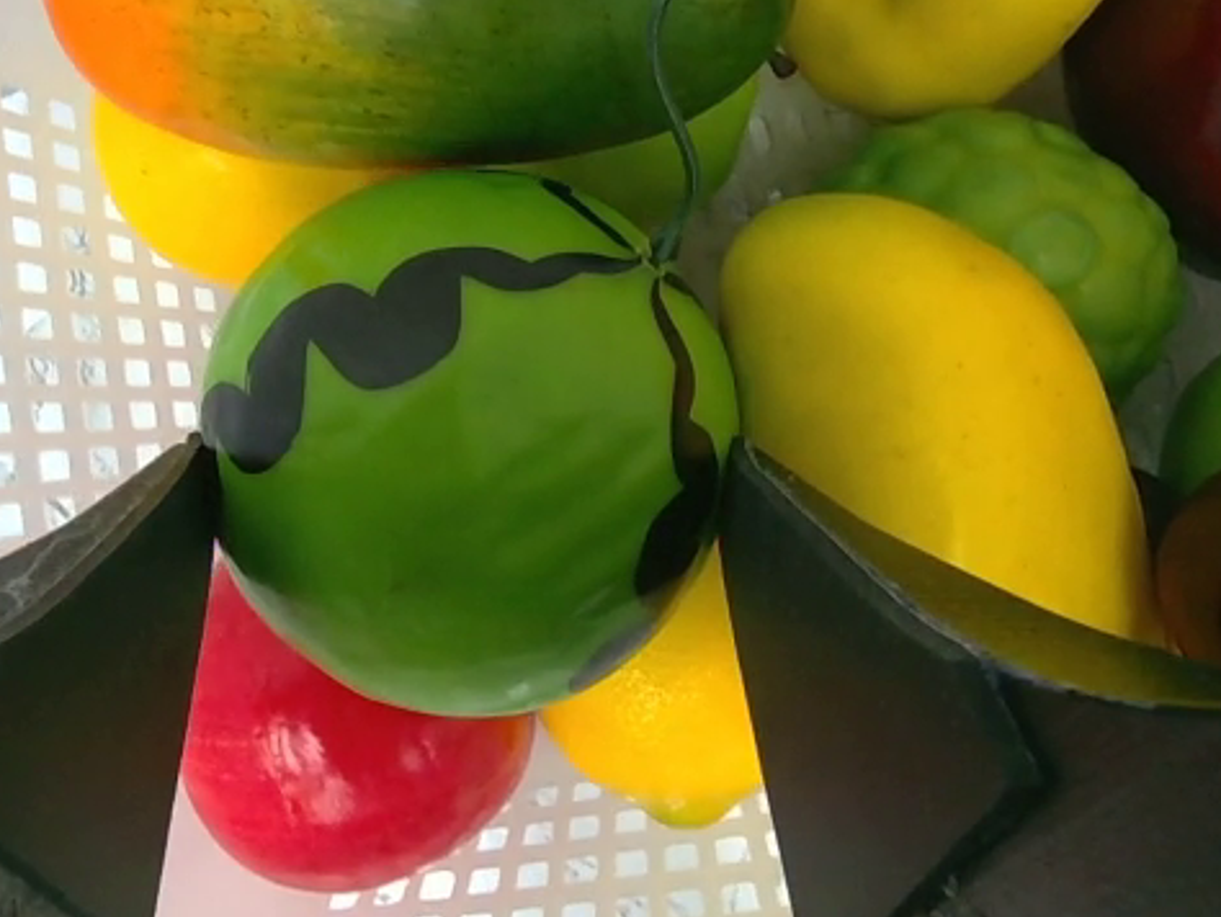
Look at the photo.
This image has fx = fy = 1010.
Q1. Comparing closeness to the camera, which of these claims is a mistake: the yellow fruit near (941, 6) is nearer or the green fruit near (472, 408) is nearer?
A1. the yellow fruit is nearer

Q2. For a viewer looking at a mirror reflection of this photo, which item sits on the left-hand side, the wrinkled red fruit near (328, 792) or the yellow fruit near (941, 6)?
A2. the yellow fruit

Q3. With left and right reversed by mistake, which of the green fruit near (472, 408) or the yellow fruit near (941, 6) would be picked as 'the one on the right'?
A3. the green fruit

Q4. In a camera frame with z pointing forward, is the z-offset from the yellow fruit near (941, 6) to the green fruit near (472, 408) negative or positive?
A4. negative

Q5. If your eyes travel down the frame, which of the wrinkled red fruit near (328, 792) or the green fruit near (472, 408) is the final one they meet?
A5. the wrinkled red fruit

